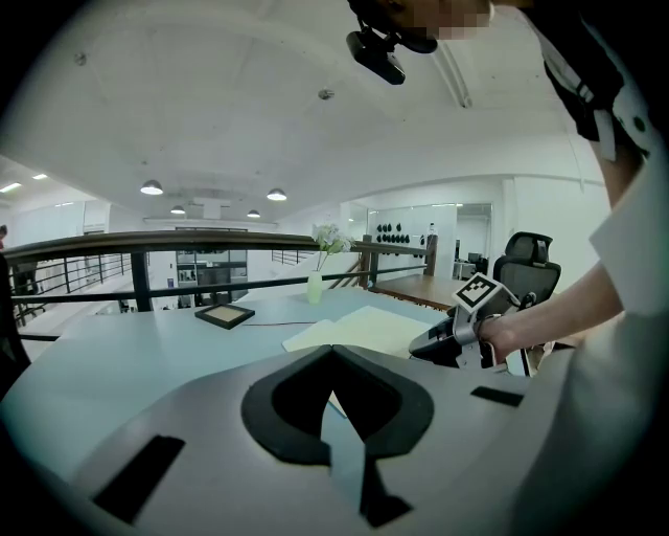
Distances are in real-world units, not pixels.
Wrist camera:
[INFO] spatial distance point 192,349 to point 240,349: 0.108 m
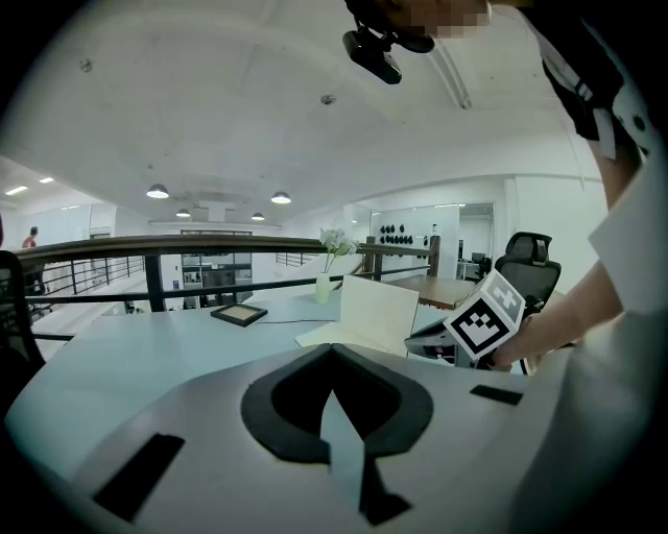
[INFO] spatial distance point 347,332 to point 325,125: 3.551 m
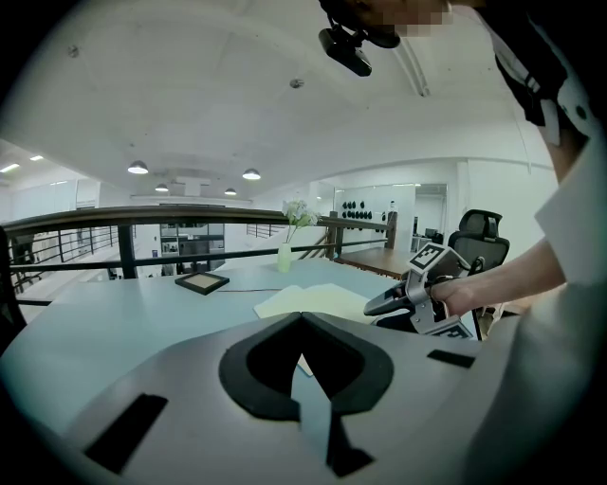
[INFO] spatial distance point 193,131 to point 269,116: 1.901 m
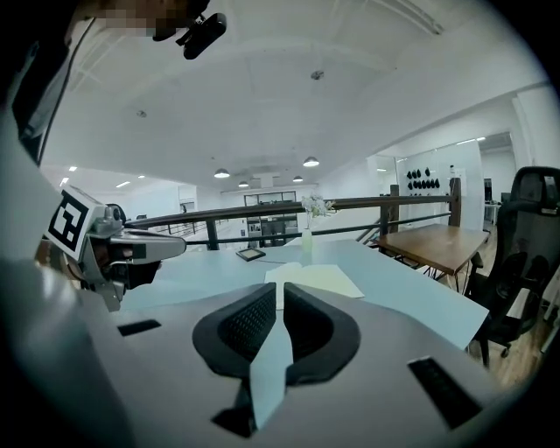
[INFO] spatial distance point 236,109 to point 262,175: 3.497 m
